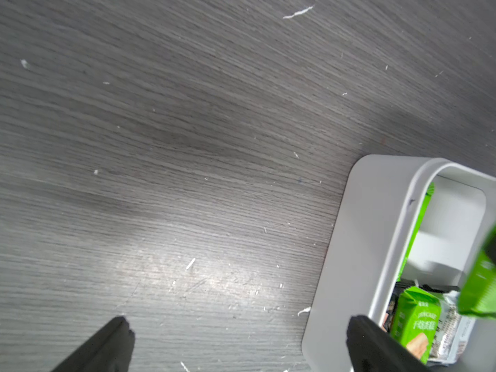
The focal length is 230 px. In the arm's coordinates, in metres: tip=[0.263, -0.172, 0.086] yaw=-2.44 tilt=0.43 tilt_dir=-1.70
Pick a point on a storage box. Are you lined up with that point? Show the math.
Storage box: at (389, 182)
Going straight down, the gripper lands at: (198, 259)
Gap right in the image ≈ 0.121 m
Gap up in the image ≈ 0.051 m
Image right, in the arm's axes = (cos(yaw), sin(yaw)) = (cos(-2.44), sin(-2.44)) = (-0.764, -0.645)
Image up, in the arm's axes = (-sin(yaw), cos(yaw)) = (0.645, -0.764)
Move = gap right × image right + gap up × image up = 0.121 × (-0.764, -0.645) + 0.051 × (0.645, -0.764) = (-0.060, -0.117) m
Target = tip + move = (0.263, -0.172) + (-0.060, -0.117) = (0.203, -0.289) m
Length of the move = √((-0.060)² + (-0.117)²) = 0.131 m
Lined up (within 0.02 m)? 0.131 ≥ 0.02, so no
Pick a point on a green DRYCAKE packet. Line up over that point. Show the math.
Green DRYCAKE packet: at (490, 298)
Going straight down, the gripper lands at: (198, 259)
Gap right in the image ≈ 0.173 m
Gap up in the image ≈ -0.018 m
Image right, in the arm's axes = (cos(yaw), sin(yaw)) = (cos(-2.44), sin(-2.44)) = (-0.764, -0.645)
Image up, in the arm's axes = (-sin(yaw), cos(yaw)) = (0.645, -0.764)
Move = gap right × image right + gap up × image up = 0.173 × (-0.764, -0.645) + (-0.018) × (0.645, -0.764) = (-0.144, -0.098) m
Target = tip + move = (0.263, -0.172) + (-0.144, -0.098) = (0.119, -0.270) m
Length of the move = √((-0.144)² + (-0.098)²) = 0.174 m
Lined up before moving (within 0.02 m)? 0.174 ≥ 0.02, so no
